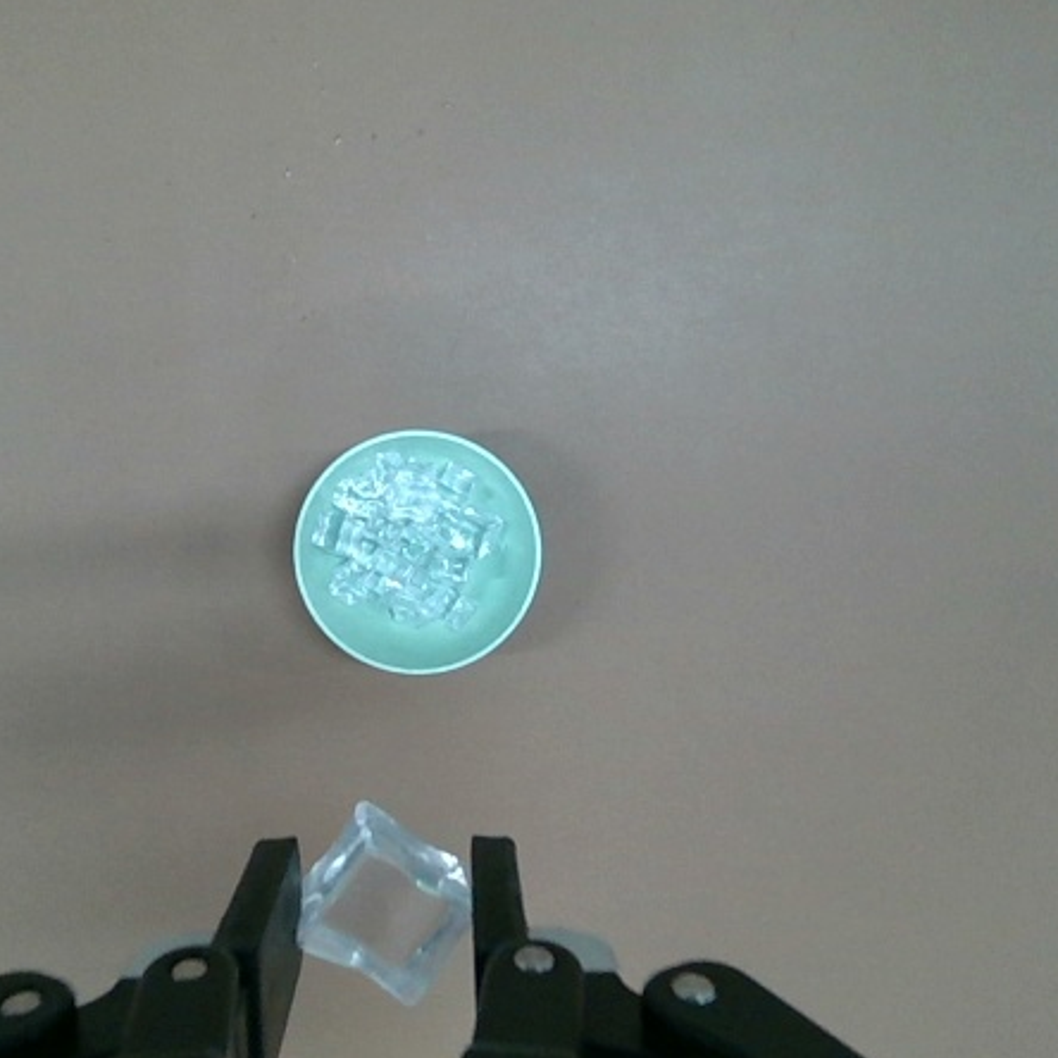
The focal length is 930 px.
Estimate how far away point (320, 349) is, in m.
0.536
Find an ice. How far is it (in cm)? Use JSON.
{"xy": [382, 899], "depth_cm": 17.5}
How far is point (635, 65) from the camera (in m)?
0.510
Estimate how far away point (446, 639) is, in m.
0.534
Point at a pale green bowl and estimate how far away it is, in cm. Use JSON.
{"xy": [503, 582], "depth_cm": 53.3}
